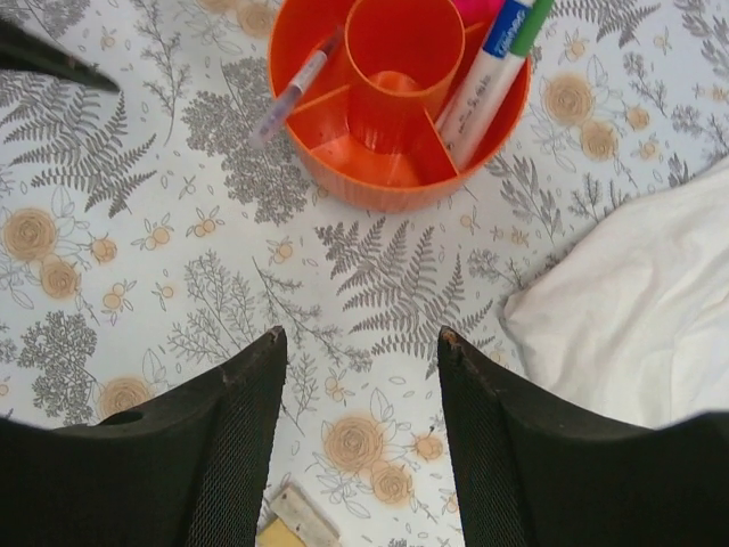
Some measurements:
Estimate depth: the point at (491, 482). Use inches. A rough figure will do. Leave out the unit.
3
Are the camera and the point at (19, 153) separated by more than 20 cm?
yes
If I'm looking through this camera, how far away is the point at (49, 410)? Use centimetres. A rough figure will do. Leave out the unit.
33
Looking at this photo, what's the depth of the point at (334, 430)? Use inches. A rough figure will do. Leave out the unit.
13
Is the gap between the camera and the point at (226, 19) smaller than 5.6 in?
no
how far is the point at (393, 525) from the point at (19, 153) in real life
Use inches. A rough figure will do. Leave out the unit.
16
